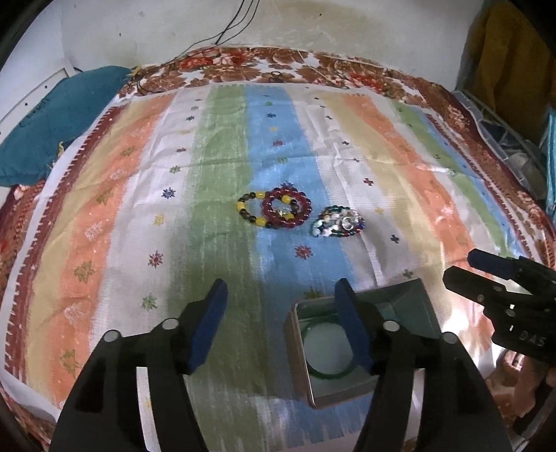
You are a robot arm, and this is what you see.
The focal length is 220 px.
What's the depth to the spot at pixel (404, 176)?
374 mm
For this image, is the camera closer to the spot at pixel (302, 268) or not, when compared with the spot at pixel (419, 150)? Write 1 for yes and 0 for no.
1
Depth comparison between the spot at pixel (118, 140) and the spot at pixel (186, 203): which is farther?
the spot at pixel (118, 140)
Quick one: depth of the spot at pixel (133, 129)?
406 mm
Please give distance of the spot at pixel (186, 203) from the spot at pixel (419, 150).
566 mm
